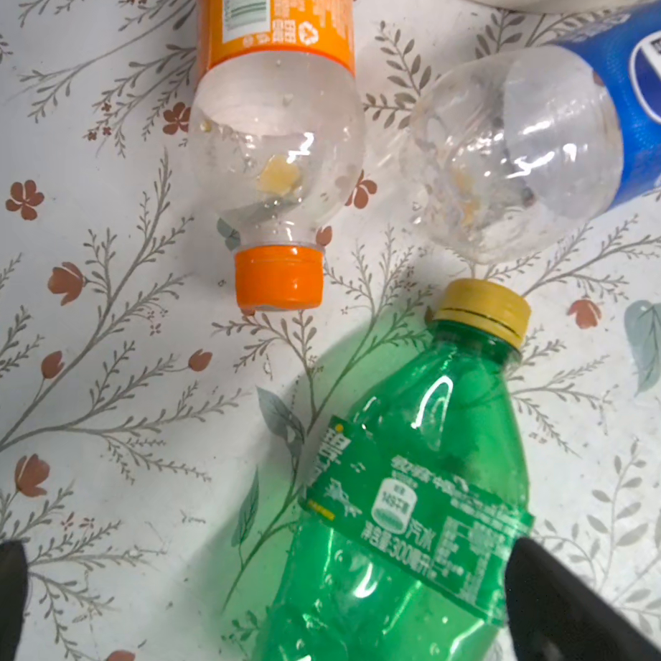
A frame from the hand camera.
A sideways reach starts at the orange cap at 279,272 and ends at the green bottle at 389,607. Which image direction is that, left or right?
Right.

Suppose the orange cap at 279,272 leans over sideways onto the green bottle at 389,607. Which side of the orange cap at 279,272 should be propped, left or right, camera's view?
Right.

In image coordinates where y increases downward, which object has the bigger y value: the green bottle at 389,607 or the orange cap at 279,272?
The green bottle.

